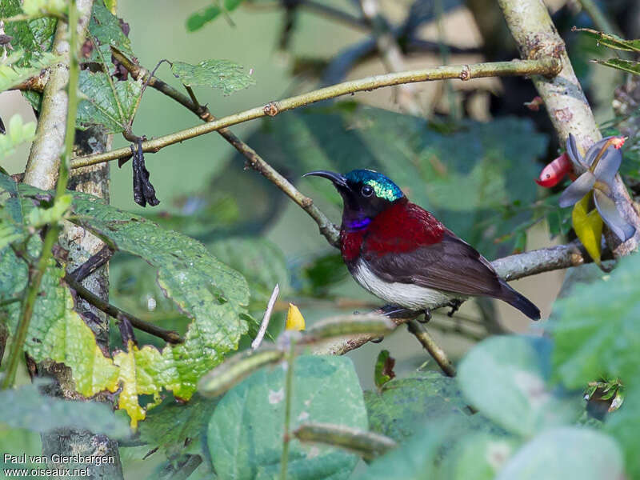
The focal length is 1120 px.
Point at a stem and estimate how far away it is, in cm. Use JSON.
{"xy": [339, 90], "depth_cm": 29.8}
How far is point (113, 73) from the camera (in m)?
0.303
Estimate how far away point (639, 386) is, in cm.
20.9
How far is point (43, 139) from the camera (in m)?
0.283
